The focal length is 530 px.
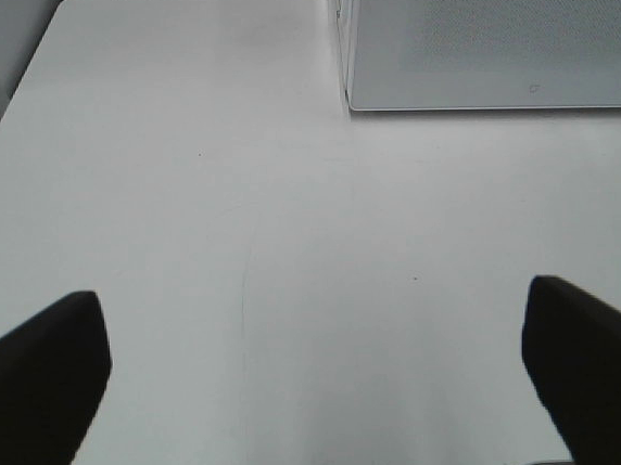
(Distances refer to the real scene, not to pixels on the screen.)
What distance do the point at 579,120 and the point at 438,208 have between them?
19.6 centimetres

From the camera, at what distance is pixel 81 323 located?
0.109 meters

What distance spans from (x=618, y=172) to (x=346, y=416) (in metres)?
0.342

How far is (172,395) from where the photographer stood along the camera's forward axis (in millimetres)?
368

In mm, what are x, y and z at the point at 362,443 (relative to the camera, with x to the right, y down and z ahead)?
(33, 134, 348)

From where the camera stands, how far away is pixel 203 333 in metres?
0.395

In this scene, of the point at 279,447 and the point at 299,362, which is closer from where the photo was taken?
the point at 279,447

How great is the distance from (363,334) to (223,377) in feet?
0.340

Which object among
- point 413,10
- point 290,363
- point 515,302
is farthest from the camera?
point 413,10

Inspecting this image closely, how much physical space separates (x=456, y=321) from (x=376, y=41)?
24.6cm

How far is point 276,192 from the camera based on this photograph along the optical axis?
18.86 inches

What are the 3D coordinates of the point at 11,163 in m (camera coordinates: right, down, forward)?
(-0.277, -0.065, 0.502)

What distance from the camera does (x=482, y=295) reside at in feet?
1.363

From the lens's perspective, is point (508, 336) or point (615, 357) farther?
point (508, 336)

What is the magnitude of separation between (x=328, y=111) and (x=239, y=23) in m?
0.195

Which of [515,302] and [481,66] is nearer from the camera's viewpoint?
[515,302]

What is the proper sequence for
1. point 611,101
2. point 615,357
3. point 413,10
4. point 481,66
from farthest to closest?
point 611,101 → point 481,66 → point 413,10 → point 615,357

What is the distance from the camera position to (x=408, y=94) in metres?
0.515

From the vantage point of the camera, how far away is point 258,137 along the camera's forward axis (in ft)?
1.718

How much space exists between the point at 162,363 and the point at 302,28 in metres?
0.437

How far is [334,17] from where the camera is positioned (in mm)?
654

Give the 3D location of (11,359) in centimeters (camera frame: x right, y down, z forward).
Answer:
(-4.8, 2.0, 8.8)

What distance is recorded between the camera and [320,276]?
0.424 meters
